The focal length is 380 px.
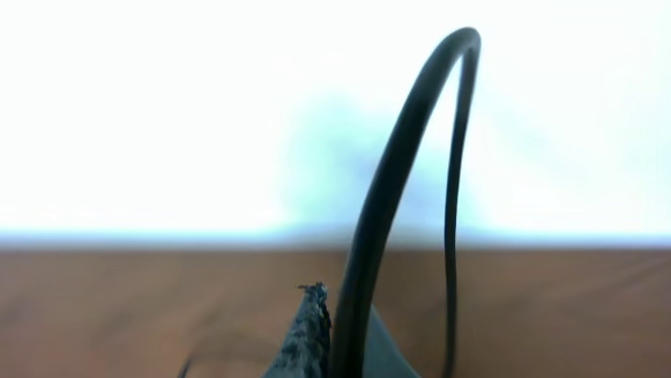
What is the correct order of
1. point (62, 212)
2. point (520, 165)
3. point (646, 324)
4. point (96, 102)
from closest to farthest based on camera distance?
point (96, 102) → point (520, 165) → point (646, 324) → point (62, 212)

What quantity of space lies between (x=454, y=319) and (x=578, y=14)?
0.282 meters

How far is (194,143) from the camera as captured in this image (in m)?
0.337

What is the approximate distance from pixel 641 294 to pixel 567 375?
0.442ft

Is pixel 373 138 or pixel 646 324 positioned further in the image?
pixel 646 324

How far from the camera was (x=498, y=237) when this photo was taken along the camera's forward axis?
0.439 m

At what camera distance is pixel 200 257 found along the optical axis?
40.8 centimetres

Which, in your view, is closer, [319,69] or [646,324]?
[319,69]

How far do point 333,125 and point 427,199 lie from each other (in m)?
0.144

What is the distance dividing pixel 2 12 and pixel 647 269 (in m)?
0.631

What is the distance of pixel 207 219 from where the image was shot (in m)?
0.430

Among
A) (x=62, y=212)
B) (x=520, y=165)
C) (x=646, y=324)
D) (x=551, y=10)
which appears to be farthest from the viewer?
(x=62, y=212)

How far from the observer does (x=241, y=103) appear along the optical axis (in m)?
0.300

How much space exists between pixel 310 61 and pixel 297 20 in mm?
32

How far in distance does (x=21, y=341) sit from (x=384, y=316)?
35.1 cm

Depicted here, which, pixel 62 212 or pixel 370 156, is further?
pixel 62 212

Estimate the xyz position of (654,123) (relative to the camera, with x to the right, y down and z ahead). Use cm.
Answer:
(26.4, -5.5, 31.5)

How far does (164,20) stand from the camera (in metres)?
0.247

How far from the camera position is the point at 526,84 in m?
0.286

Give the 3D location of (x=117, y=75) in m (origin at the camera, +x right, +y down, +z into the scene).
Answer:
(-0.167, -0.087, 0.280)

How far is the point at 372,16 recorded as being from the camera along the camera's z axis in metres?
0.245

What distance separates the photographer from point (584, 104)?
300 mm

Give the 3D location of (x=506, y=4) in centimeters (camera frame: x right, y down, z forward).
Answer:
(10.8, -11.7, 23.8)
